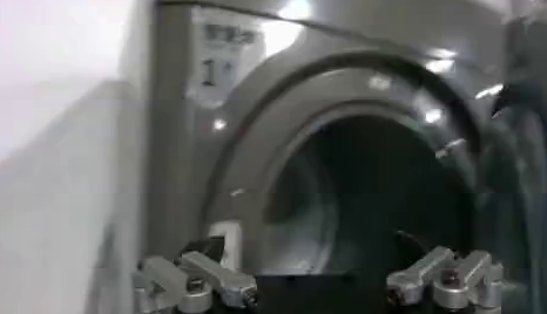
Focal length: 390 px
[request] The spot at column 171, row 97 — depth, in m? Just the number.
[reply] 0.450
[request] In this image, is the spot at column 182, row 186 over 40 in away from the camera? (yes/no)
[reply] no
